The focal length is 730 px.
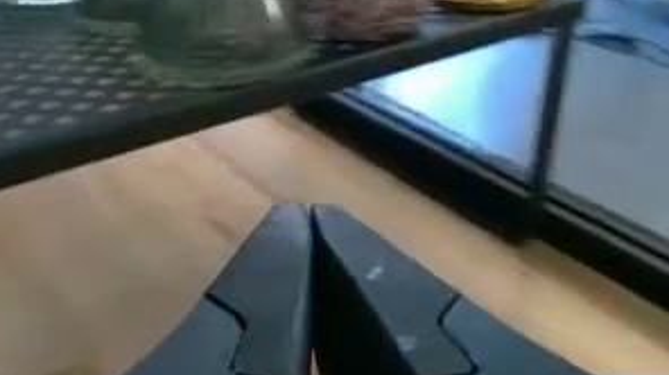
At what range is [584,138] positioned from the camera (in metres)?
2.413

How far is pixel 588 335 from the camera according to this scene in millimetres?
362

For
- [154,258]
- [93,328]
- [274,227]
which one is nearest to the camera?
[274,227]

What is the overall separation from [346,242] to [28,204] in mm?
381

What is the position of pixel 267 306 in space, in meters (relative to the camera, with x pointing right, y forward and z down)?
(-0.007, 0.072, 0.011)

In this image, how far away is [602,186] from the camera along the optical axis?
2.155m

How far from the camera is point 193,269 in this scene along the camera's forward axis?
0.379 meters

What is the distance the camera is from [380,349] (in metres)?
0.071

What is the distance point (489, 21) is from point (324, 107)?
23.6cm

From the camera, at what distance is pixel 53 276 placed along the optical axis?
1.212 feet

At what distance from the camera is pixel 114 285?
365mm

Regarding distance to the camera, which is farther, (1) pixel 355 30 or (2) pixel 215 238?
(2) pixel 215 238

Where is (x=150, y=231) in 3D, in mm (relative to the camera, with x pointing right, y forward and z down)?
(-104, 406, 25)

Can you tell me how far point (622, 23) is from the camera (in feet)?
10.947

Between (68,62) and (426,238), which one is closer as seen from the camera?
(68,62)

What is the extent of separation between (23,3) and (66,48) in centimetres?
7.4

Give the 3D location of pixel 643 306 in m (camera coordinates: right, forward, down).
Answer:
(0.149, 0.385, 0.057)

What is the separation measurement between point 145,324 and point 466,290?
15.8cm

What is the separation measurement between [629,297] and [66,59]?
29.4 centimetres

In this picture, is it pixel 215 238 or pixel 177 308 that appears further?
pixel 215 238

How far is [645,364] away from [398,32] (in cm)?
18.5

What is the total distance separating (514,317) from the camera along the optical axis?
36.8cm

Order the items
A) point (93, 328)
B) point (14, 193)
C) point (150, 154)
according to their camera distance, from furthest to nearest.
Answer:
1. point (150, 154)
2. point (14, 193)
3. point (93, 328)
